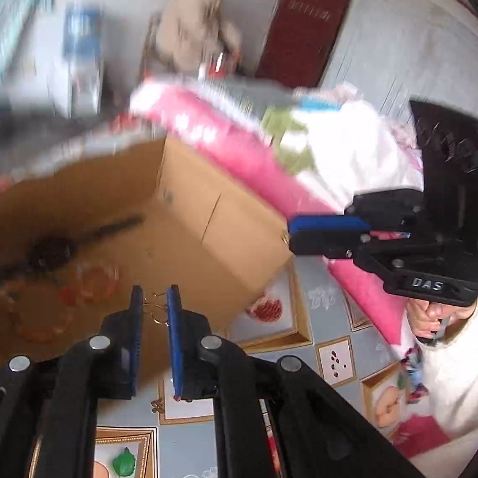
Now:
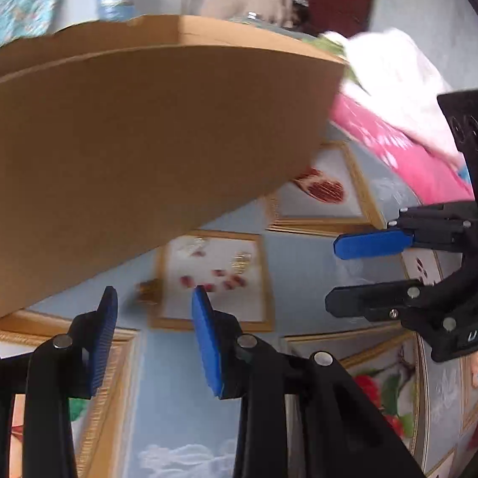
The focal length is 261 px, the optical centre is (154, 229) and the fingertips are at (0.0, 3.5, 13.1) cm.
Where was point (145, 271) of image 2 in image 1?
[153, 395]
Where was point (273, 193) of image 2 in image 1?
[228, 325]
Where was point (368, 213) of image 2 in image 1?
[298, 324]
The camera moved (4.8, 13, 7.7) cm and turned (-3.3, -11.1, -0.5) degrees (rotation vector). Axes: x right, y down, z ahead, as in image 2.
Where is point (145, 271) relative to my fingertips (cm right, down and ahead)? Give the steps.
In image 1: (153, 395)
Lens distortion: too large to triangulate
Depth by eye ≈ 15.8 cm
Right of the camera = (x − centre x) × depth / focal length = (145 − 154) × 15.8 / 261 = -0.5 cm
Down from the camera = (y − centre y) × depth / focal length = (271 − 229) × 15.8 / 261 = 2.5 cm
From the fingertips = (right, down, depth) − fingertips = (-0.5, 2.5, 15.8) − (0.0, 3.5, 13.1) = (-0.5, -1.0, 2.7) cm
Would the fingertips close on that exact spot? no
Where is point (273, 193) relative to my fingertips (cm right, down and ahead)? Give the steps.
In image 1: (228, 325)
Lens distortion: too large to triangulate
Depth by eye ≈ 20.2 cm
Right of the camera ≈ 10.0 cm
Down from the camera ≈ -3.1 cm
From the fingertips = (right, down, depth) − fingertips = (10.0, -3.1, 20.2) − (0.0, 3.5, 13.1) = (10.0, -6.6, 7.1) cm
Would the fingertips close on that exact spot? no
